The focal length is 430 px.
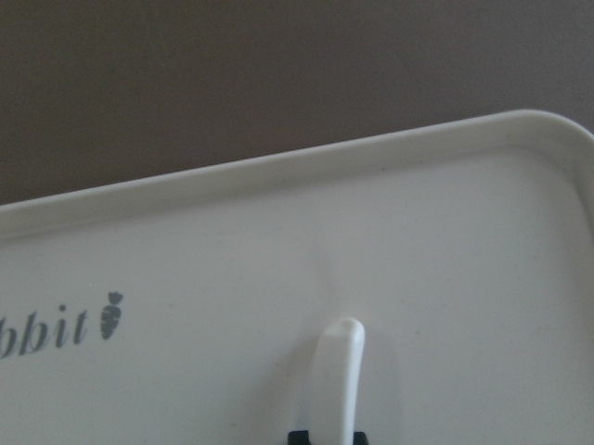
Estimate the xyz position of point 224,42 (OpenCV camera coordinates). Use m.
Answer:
(-0.030, -0.076, 0.178)

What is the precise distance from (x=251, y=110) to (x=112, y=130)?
0.182ft

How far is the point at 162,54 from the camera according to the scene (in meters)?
0.177

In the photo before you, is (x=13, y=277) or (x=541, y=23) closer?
(x=13, y=277)

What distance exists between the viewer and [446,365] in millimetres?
158

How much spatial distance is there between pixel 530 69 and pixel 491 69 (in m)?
0.016

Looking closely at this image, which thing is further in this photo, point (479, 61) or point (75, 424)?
point (479, 61)

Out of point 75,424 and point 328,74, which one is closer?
point 75,424

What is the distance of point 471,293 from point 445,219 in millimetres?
30

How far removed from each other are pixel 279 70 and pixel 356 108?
0.035 metres

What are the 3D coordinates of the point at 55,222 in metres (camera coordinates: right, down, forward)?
(-0.091, -0.001, 0.162)

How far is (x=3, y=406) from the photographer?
0.153 metres

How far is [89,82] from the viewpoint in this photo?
174mm

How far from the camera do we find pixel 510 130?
0.167 meters

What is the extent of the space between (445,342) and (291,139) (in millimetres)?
97

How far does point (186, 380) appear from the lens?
0.156 meters

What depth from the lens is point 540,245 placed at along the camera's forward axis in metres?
0.166

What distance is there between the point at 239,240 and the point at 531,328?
114mm

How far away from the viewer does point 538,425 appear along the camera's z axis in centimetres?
15.5

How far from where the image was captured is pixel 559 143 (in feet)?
0.543

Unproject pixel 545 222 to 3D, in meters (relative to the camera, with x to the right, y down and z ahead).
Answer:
(0.096, -0.001, 0.167)
